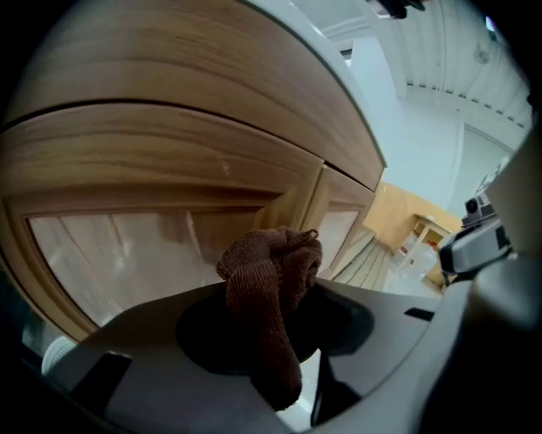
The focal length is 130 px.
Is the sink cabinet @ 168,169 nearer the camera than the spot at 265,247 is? yes
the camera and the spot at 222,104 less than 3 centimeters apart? no
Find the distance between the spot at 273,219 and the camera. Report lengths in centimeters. 10.9 centimeters
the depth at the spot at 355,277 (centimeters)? 80.9 centimeters
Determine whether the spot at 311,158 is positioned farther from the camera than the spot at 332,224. no
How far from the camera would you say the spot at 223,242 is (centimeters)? 10.0 centimeters
